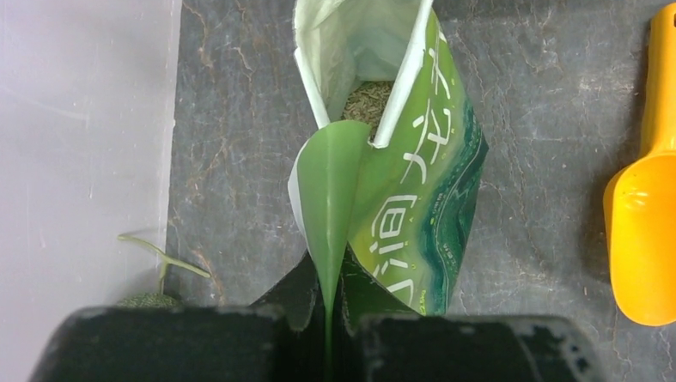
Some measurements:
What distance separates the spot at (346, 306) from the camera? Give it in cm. Close to 7.8cm.
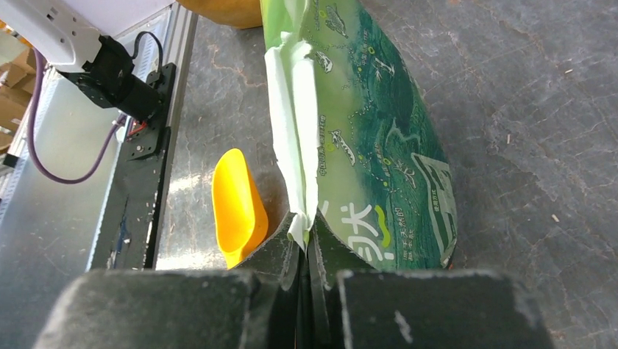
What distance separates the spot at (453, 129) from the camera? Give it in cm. Close to 32.0cm.
